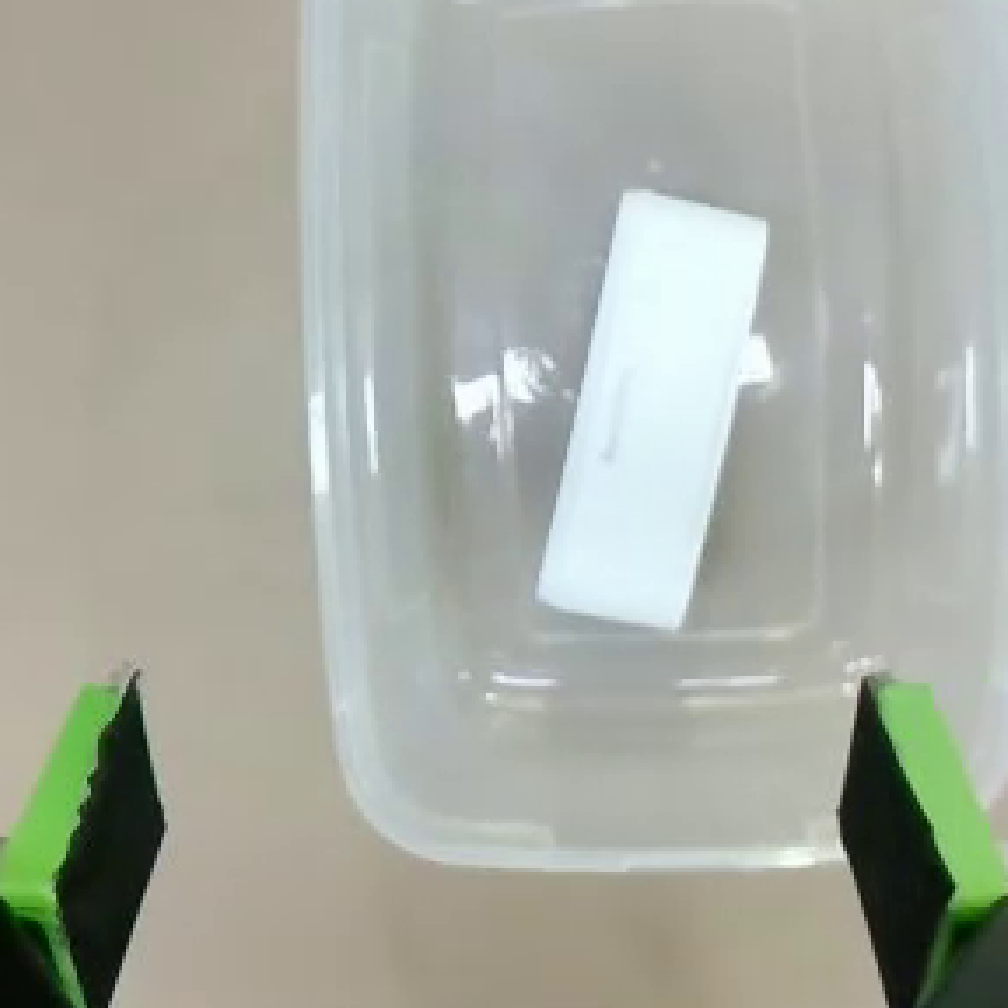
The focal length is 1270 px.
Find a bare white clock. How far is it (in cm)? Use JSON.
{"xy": [659, 404], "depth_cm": 38.6}
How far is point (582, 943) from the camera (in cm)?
46.3
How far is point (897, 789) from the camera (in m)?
0.114
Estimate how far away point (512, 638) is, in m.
0.465
